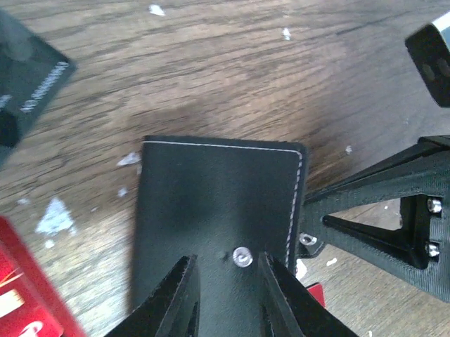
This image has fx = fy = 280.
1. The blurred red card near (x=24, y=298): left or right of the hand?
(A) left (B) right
A
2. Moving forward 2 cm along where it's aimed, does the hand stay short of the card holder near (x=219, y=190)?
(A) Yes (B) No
A
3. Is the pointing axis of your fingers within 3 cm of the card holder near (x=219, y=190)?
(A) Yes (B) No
A
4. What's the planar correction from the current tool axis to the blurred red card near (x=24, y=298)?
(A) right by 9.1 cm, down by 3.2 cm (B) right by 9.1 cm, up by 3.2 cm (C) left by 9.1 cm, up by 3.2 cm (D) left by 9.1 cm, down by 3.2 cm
D
